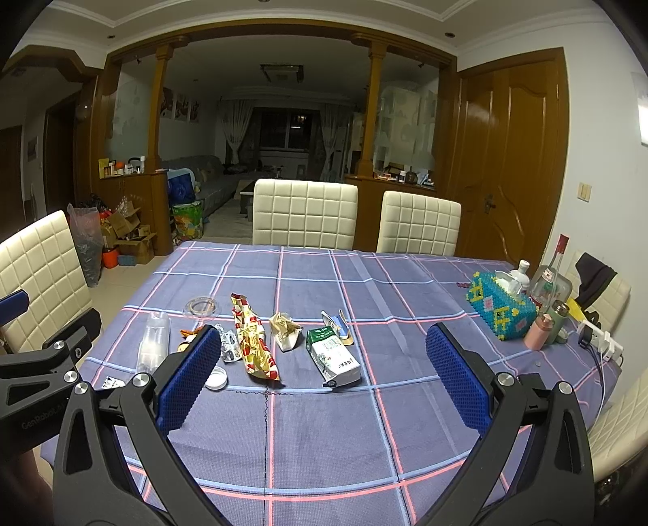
1. Quick one: how much further out is pixel (x=410, y=170) than the green-white carton near (x=333, y=358)? Round it.
200 cm
2. Quick one: how much further out is pixel (x=315, y=242) than the crumpled gold wrapper near (x=286, y=330)? Round it.
55 cm
3. Quick one: how much further out is pixel (x=170, y=95) than the beaded tissue box near (x=500, y=310)? Round it.
232 cm
4. Quick one: how much further out is pixel (x=445, y=143) than pixel (x=451, y=252)? Round it.
98 cm
